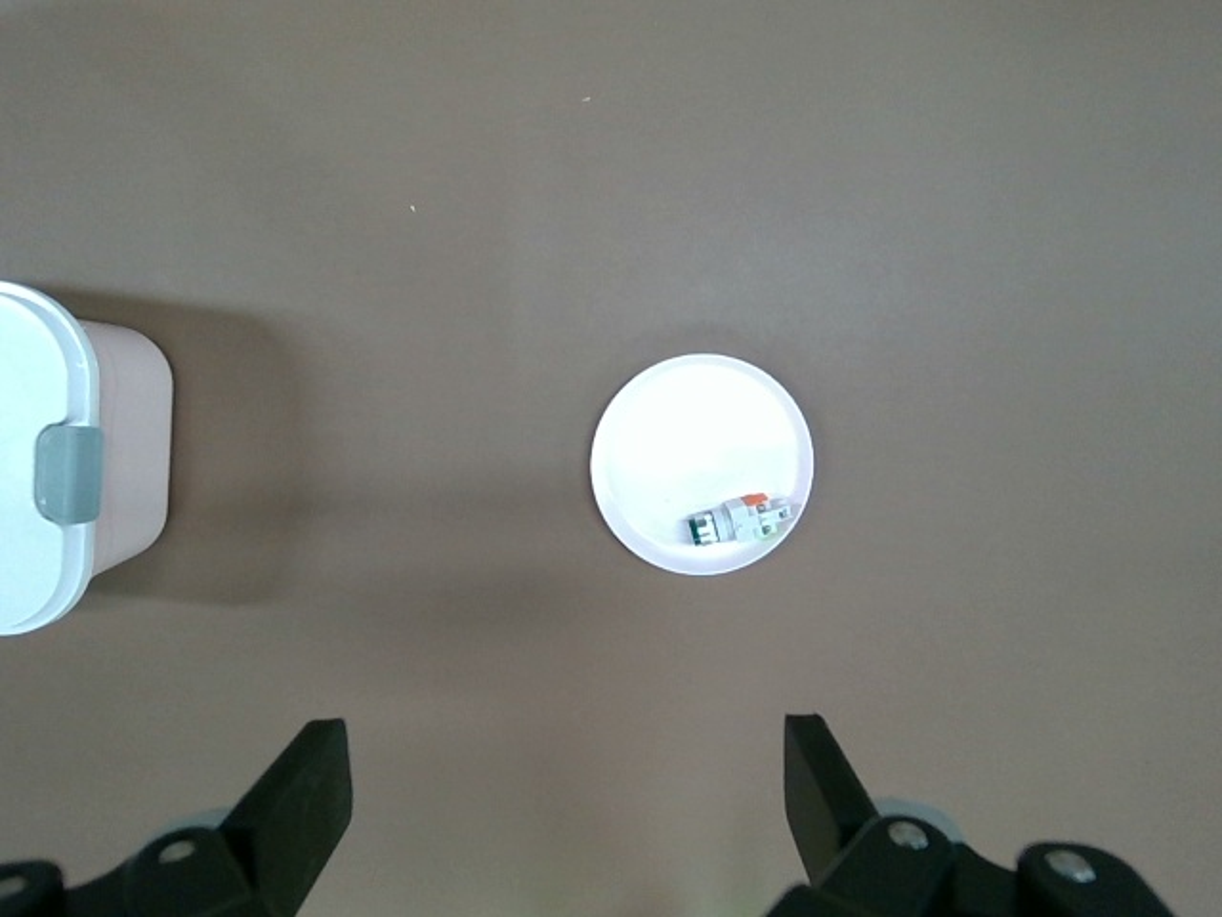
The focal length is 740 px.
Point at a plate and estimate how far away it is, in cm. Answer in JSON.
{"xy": [701, 430], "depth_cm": 62.1}
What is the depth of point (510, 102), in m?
0.600
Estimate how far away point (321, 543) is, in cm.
64.3
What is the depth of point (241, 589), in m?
0.648
